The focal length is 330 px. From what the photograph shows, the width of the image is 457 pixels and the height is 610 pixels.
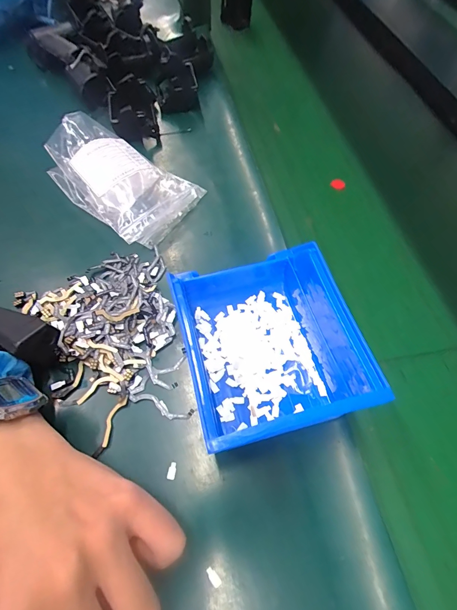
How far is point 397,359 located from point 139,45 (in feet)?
1.87

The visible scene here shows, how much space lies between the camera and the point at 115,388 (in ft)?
0.84

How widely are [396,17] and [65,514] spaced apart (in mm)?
1305

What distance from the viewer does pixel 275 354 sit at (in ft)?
0.88

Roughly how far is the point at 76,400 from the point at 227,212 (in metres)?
0.23

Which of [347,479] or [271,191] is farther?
[271,191]

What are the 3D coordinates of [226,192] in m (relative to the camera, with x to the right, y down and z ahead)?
(-0.002, -0.127, 0.372)

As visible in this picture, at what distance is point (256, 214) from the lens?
1.144 ft

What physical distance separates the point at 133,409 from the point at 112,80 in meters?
0.43

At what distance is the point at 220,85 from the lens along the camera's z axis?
488 millimetres

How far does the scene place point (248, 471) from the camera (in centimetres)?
22.9

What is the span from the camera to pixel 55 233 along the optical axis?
349 millimetres

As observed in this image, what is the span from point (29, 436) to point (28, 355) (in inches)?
2.68

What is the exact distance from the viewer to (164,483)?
0.742ft

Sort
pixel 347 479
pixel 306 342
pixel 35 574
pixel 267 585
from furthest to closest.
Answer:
pixel 306 342 → pixel 347 479 → pixel 267 585 → pixel 35 574

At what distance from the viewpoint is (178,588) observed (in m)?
0.20

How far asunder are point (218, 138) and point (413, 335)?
1.043 feet

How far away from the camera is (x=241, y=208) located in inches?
14.02

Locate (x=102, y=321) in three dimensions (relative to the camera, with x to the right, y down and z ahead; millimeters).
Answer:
(-105, 13, 276)

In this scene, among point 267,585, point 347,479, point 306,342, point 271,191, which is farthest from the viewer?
point 271,191

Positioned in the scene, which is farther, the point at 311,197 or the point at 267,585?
the point at 311,197

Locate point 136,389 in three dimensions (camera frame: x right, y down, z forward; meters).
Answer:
(-0.071, 0.065, 0.256)

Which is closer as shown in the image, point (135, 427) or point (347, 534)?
point (347, 534)
